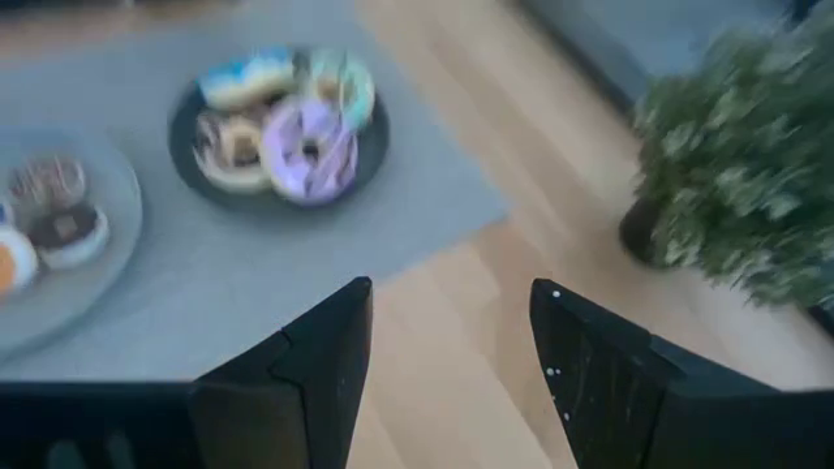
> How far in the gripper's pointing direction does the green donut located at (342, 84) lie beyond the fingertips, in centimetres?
Approx. 32.3 centimetres.
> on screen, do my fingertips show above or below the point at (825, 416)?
Above.
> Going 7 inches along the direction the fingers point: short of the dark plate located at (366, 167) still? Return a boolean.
True
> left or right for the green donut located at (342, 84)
Left.
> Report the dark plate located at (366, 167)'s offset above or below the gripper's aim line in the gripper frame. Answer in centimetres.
Down by 2.7 centimetres.
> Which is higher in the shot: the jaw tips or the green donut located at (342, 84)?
The green donut located at (342, 84).
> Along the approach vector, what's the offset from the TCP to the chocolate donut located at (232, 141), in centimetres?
Approx. 26.7 centimetres.
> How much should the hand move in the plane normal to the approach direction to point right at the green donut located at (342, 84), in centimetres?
Left by 8.2 centimetres, up by 4.6 centimetres.
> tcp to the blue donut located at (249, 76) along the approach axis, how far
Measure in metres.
Approx. 0.280 metres.
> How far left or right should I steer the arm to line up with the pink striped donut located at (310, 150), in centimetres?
Left by 10.1 centimetres.
